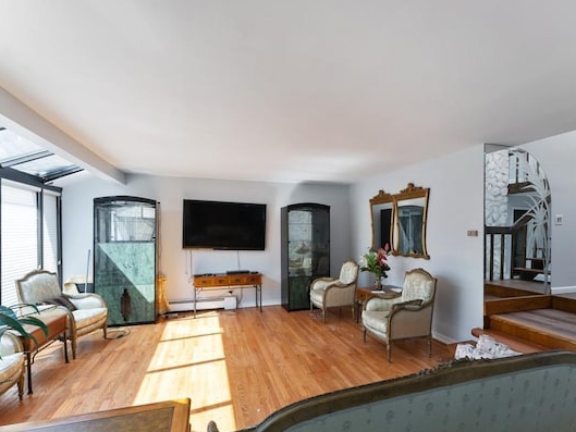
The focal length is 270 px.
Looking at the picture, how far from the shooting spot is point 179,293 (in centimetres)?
482

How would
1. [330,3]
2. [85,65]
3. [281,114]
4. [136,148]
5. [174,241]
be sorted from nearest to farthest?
[330,3], [85,65], [281,114], [136,148], [174,241]

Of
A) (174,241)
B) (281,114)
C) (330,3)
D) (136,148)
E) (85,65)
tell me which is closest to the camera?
(330,3)

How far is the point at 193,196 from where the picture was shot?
16.2 ft

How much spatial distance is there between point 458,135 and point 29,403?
4.65 metres

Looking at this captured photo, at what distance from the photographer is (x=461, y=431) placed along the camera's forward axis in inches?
41.2

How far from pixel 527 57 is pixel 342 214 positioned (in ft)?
14.4

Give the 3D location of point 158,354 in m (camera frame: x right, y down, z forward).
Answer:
(-1.53, 1.63, 3.18)

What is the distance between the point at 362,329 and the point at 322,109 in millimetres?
3234

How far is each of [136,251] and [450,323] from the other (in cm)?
457

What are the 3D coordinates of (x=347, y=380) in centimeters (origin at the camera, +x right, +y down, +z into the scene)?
(59, 160, 260)

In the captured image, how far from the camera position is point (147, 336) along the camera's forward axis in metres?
3.72

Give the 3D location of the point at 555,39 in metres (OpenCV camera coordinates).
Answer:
(1.34, -0.88, 1.34)

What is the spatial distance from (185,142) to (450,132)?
271cm

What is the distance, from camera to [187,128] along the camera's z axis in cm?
252

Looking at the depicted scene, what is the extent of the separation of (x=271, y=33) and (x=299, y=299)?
14.4 feet

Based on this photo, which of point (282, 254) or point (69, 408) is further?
point (282, 254)

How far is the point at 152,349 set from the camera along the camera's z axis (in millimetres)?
3301

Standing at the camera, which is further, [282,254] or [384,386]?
[282,254]

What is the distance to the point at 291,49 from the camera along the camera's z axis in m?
1.41

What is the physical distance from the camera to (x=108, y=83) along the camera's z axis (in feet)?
5.69

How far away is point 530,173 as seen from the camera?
3367mm

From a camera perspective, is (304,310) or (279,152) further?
(304,310)
